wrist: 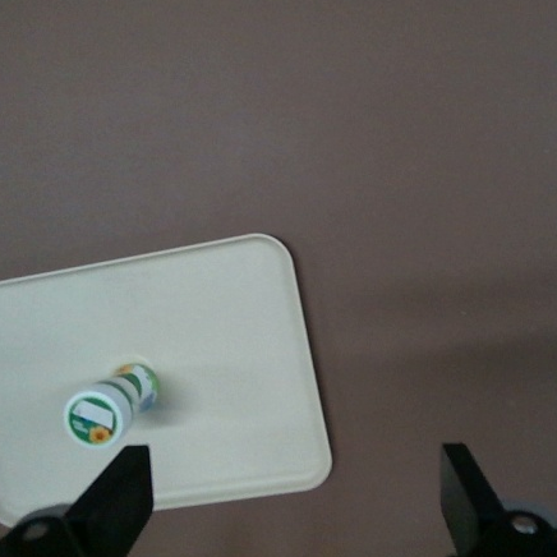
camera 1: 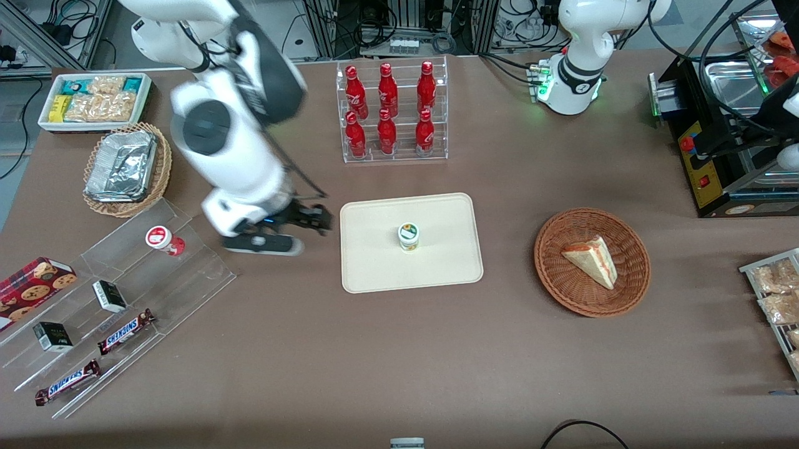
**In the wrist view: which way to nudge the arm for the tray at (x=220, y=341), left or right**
left

